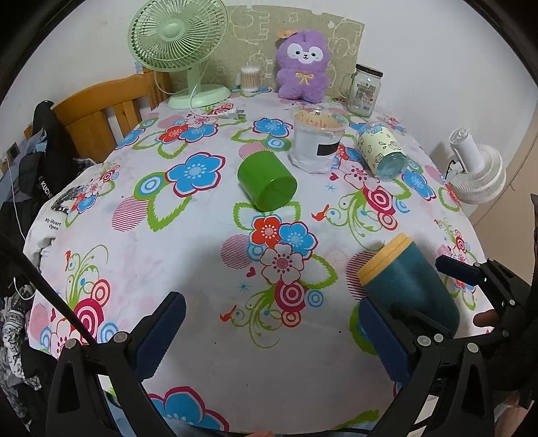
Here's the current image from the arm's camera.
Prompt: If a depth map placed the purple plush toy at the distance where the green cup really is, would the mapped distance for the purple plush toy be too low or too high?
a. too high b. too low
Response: b

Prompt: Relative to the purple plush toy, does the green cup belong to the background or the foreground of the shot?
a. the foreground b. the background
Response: a

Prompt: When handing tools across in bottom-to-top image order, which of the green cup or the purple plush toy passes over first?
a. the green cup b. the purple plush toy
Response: a

